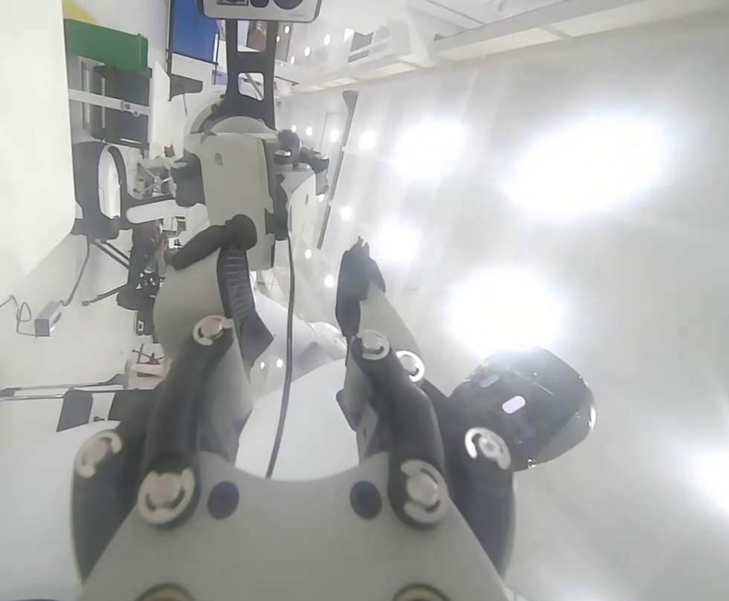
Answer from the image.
Along the viewing direction, how far away is the spot at (283, 527) (mm)?

59

Along the viewing direction, how far away is the spot at (386, 481) (mm)?

68

Along the viewing direction, how far away is the spot at (476, 404) (mm)?

629

Along the viewing direction, how far away is the spot at (422, 437) (mm)?

76

Along the viewing direction, how far away is the spot at (0, 268) (mm)?

372

